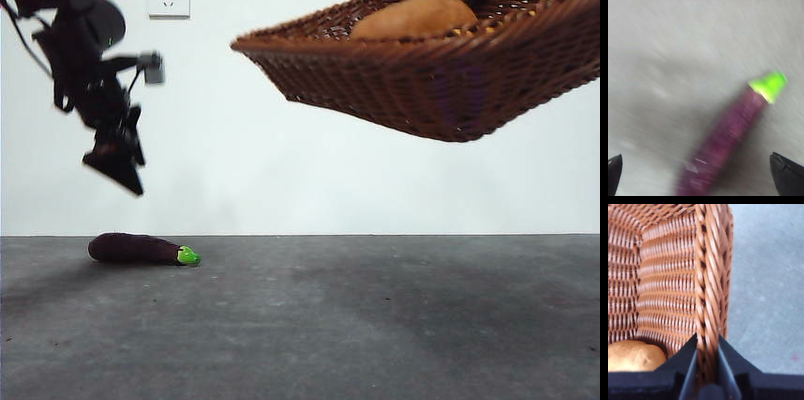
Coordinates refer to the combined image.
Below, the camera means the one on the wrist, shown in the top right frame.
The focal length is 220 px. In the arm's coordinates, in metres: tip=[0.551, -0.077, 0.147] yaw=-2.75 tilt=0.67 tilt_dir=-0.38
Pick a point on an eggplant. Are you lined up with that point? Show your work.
Eggplant: pixel (724, 140)
Going straight down, the gripper lands at: (754, 149)
Offset right in the picture ≈ -0.021 m
Offset up in the picture ≈ 0.010 m
Picture right, in the arm's axes = (cos(yaw), sin(yaw)) = (cos(-2.75), sin(-2.75)) = (-0.924, -0.382)
Picture up, in the arm's axes = (-sin(yaw), cos(yaw)) = (0.382, -0.924)
Move = offset right × picture right + offset up × picture up = -0.021 × (-0.924, -0.382) + 0.010 × (0.382, -0.924) = (0.023, -0.001) m
Target = tip + move = (0.551, -0.077) + (0.023, -0.001) = (0.574, -0.078) m
Distance to move = √(0.023² + (-0.001)²) = 0.023 m
Lined up (within 0.02 m)? 0.023 ≥ 0.02, so no
